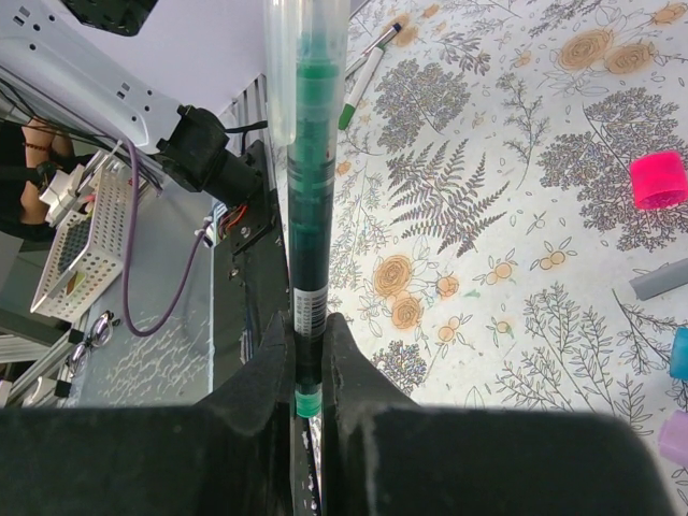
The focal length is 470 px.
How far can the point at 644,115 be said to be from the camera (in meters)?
0.327

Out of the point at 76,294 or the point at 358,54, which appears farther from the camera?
the point at 76,294

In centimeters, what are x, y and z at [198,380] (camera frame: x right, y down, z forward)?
(-16.7, 13.9, 51.9)

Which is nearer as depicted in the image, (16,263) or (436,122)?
(436,122)

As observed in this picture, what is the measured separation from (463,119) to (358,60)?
23.2 cm

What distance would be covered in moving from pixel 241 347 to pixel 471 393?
0.872 ft

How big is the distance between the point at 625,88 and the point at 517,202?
4.23 inches

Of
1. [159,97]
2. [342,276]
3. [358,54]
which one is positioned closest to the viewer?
[342,276]

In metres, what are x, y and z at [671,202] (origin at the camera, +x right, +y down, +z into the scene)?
(0.194, -0.033, 0.288)

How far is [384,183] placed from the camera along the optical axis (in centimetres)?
47.2

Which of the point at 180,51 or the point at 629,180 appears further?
the point at 180,51

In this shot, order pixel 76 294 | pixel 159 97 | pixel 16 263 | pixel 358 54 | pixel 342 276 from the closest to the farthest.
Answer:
1. pixel 342 276
2. pixel 159 97
3. pixel 358 54
4. pixel 76 294
5. pixel 16 263

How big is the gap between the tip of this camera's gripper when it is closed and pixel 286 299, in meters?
0.342

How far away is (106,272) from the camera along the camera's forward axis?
82.3 cm

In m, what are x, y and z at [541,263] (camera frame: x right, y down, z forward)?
(0.133, 0.004, 0.324)

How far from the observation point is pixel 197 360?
21.17 inches

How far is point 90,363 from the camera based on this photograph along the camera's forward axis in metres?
0.745

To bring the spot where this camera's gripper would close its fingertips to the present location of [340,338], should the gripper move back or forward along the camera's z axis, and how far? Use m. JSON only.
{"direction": "back", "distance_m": 0.033}

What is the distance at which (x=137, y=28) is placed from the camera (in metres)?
0.285

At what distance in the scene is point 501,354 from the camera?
1.028 feet

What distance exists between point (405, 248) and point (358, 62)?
31.8 centimetres

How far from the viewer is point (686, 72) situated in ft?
1.058

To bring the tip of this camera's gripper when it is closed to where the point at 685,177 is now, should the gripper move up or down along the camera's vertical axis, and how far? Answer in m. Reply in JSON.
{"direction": "up", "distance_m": 0.067}

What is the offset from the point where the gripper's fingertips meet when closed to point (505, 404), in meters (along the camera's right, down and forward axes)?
(0.112, 0.072, 0.147)

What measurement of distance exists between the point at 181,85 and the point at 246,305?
51.0 cm

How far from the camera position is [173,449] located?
0.031 metres

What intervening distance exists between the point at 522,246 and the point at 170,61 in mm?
704
